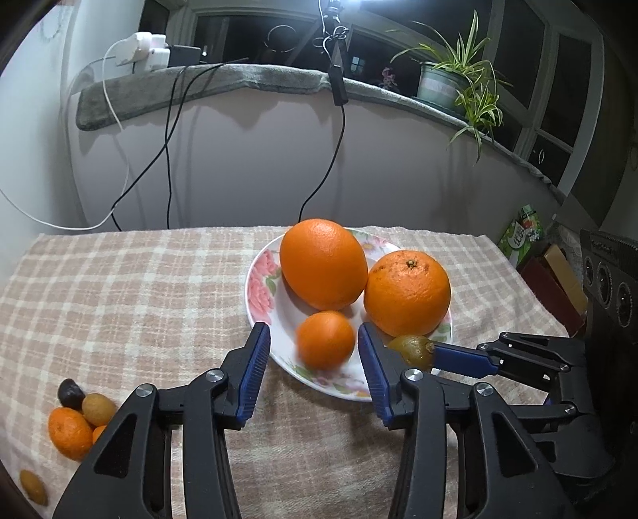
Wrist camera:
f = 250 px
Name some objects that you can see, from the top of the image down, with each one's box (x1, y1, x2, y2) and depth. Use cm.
- orange fruit: [280, 219, 368, 310]; 17.6 cm
- floral white plate: [244, 230, 453, 401]; 18.6 cm
- orange fruit: [364, 250, 451, 337]; 16.7 cm
- orange fruit: [296, 311, 355, 370]; 13.5 cm

